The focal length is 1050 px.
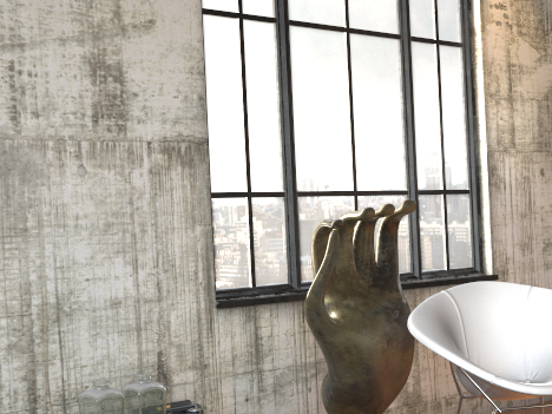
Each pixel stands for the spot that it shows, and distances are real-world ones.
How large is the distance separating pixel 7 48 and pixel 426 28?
3.26 metres

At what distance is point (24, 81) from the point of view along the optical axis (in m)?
5.02

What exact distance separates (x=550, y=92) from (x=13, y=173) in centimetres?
456

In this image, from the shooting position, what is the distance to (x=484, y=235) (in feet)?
24.5

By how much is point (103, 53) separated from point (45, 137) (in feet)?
1.85

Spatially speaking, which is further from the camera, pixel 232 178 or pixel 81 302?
pixel 232 178

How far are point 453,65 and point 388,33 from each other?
0.69 m

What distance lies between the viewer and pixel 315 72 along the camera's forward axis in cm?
649

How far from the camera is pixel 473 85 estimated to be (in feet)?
24.6

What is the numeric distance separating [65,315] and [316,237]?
1467mm

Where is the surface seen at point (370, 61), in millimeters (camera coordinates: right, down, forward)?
(614, -939, 6839)

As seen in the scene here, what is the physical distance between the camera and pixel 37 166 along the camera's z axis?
16.5 feet

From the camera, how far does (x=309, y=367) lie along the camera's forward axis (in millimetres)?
6182

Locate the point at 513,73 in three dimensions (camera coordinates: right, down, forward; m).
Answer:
(1.73, -0.97, 7.70)

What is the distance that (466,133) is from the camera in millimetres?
7467

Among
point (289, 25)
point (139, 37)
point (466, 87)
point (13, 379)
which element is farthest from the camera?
point (466, 87)

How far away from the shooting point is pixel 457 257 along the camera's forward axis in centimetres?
733

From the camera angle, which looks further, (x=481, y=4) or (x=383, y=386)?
(x=481, y=4)

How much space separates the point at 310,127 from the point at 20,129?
2.04 meters

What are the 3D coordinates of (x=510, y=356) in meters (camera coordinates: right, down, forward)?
(1.21, 0.77, 5.40)

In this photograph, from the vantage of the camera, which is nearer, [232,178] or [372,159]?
[232,178]

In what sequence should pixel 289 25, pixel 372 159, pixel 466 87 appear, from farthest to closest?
pixel 466 87 → pixel 372 159 → pixel 289 25

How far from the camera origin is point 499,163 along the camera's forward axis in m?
7.54
